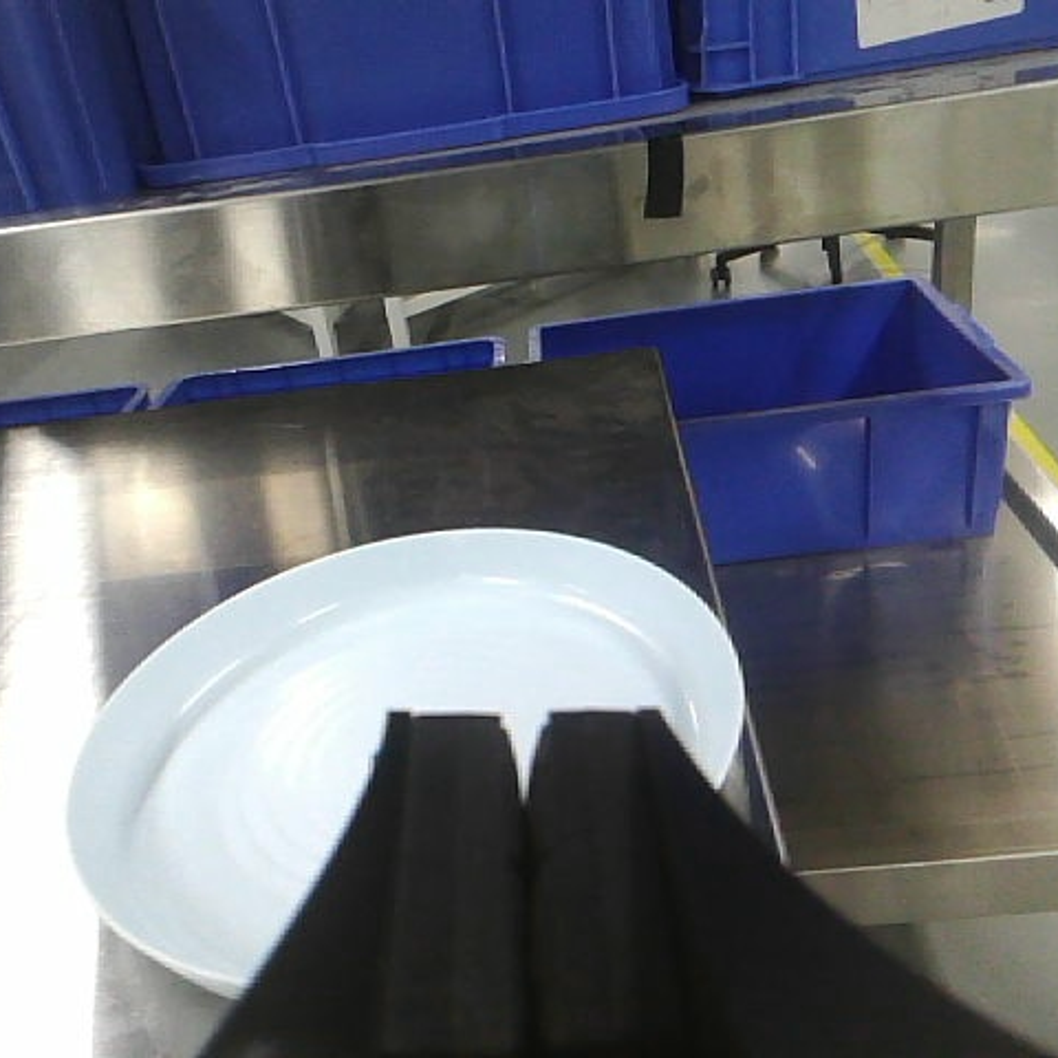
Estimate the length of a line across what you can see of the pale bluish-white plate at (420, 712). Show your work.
Physical span ~ 18.5 cm
Edges: (77, 862), (692, 595)
Span in pixels = sqrt((692 - 77)**2 + (862 - 595)**2) = 670 px
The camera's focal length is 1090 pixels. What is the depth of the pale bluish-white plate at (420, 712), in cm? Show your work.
Distance from the camera = focal length * physical span / span in pixels = 1090 * 18.5 / 670 = 30.1 cm
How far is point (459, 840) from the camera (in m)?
0.09
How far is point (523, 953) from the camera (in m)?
0.08
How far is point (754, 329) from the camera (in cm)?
135.4
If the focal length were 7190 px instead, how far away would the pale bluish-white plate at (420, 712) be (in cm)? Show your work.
Distance from the camera = focal length * physical span / span in pixels = 7190 * 18.5 / 670 = 198.5 cm
